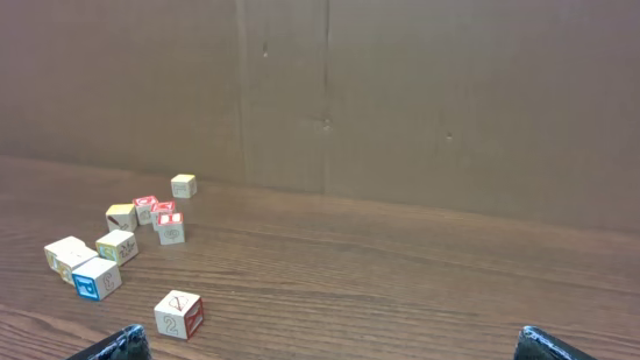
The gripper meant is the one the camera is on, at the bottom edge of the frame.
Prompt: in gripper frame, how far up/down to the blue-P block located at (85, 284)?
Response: 0.158 m down

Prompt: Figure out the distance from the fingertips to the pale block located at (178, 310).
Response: 0.281 m

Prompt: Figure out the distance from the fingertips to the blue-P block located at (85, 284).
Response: 0.381 m

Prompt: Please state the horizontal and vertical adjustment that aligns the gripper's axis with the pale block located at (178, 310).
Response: 0.136 m left / 0.151 m down

